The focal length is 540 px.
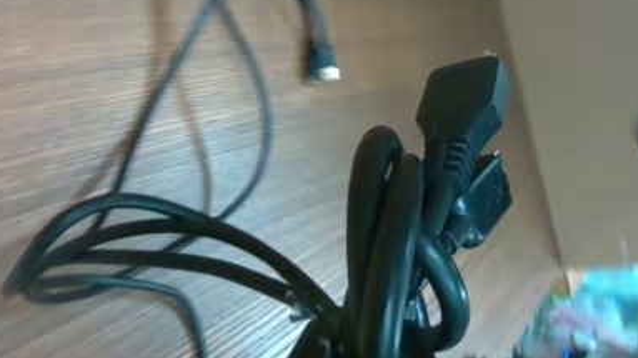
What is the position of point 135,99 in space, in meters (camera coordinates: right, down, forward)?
(-0.116, -0.052, 0.354)

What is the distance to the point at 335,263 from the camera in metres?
0.480

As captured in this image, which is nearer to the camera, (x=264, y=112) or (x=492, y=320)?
(x=264, y=112)

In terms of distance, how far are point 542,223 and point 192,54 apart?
27.81 inches

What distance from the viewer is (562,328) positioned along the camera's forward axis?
8.055 ft

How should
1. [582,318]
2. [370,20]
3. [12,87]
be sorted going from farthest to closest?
1. [582,318]
2. [370,20]
3. [12,87]

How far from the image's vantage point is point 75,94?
12.78 inches

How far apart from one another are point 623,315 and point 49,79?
2593 mm

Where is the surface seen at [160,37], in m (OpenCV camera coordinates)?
(-0.107, -0.096, 0.372)

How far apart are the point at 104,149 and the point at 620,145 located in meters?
0.783

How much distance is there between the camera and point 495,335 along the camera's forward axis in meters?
0.704

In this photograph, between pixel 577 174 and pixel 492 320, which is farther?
pixel 577 174

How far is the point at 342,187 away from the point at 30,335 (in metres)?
0.276

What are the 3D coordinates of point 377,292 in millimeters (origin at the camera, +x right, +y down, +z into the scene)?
(10, 18, 88)

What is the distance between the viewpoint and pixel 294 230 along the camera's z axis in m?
0.445

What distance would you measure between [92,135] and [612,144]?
2.577 feet

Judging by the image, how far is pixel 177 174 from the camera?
0.369 m

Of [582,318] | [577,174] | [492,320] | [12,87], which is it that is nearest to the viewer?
[12,87]

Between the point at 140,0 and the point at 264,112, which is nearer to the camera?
the point at 140,0

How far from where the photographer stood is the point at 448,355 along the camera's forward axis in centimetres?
60.4

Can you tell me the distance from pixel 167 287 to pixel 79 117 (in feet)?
0.384

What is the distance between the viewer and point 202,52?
396mm

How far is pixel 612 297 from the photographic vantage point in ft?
7.655
